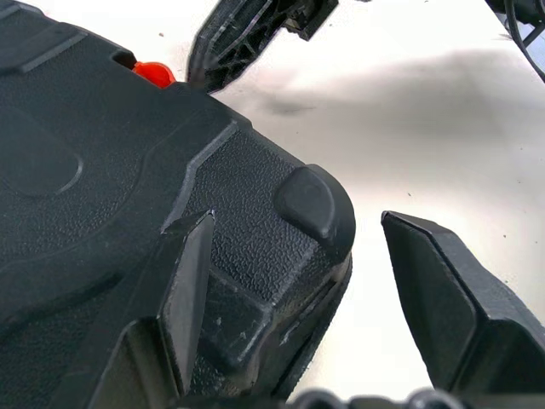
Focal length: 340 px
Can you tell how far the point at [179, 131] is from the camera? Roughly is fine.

approximately 13 cm

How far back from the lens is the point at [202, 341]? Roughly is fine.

approximately 9 cm

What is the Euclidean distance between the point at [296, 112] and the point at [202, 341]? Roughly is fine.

approximately 16 cm

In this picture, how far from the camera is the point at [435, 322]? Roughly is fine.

approximately 7 cm

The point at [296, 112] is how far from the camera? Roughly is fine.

approximately 21 cm

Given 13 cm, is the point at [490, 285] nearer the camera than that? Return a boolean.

true

